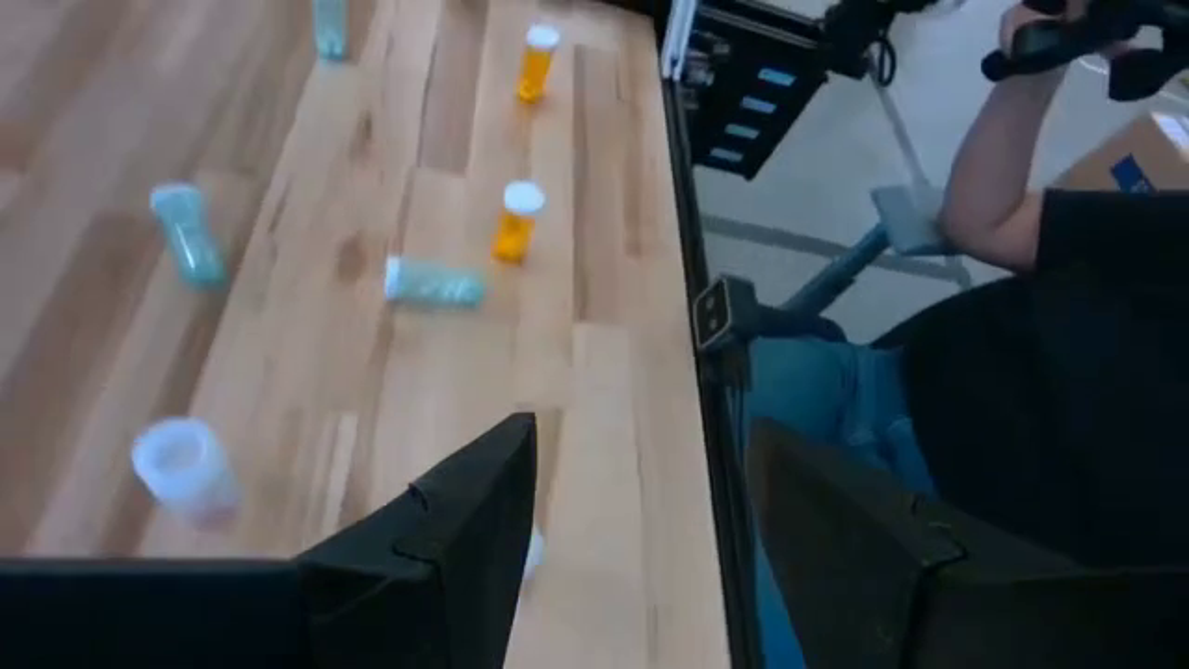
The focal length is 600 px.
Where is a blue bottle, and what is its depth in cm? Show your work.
Pixel: (179, 205)
Edges: (171, 184), (204, 288)
Span in the image = √((204 - 171)² + (288 - 184)²) = 109 px
True span ≈ 6.8 cm
Distance = focal length · true span / span in the image = 600 · 6.8 / 109 = 37.4 cm
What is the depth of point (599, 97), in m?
0.579
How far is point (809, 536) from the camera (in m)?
0.083
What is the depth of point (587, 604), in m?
0.347
